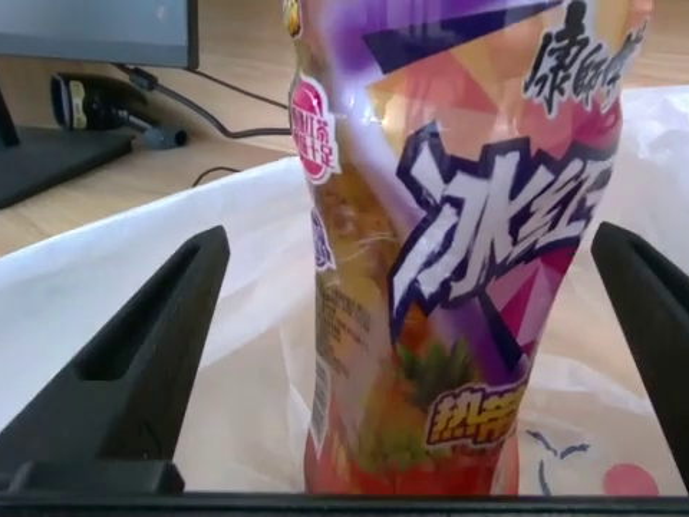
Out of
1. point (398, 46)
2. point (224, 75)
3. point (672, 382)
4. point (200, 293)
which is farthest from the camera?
point (224, 75)

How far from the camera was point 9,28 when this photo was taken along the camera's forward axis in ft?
1.244

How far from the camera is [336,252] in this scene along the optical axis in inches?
3.50

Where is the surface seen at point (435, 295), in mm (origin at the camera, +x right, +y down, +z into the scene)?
(16, 6, 80)

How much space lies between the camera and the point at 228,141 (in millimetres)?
544

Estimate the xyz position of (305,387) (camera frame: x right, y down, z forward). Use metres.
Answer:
(-0.015, 0.052, 0.189)

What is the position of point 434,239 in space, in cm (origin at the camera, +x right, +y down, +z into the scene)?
(1.5, -0.3, 7.4)

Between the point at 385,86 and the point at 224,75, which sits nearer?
the point at 385,86

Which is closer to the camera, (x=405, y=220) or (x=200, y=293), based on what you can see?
(x=405, y=220)

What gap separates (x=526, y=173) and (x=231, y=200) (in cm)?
10.0

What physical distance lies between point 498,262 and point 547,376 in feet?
0.397

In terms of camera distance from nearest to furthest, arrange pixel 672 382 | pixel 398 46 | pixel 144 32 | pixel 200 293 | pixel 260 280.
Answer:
pixel 398 46 → pixel 672 382 → pixel 200 293 → pixel 260 280 → pixel 144 32

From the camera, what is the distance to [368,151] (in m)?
0.071

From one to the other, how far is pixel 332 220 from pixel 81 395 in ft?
0.157

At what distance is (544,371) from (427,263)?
0.417ft

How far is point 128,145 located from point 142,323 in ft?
1.550

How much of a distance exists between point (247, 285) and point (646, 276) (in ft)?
0.411

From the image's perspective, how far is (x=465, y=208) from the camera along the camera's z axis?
7.1 centimetres

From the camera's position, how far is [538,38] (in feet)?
0.196

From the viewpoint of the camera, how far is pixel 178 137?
538mm

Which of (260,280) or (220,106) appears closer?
(260,280)

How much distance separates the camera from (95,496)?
58mm

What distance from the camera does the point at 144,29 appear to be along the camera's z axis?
0.358 m
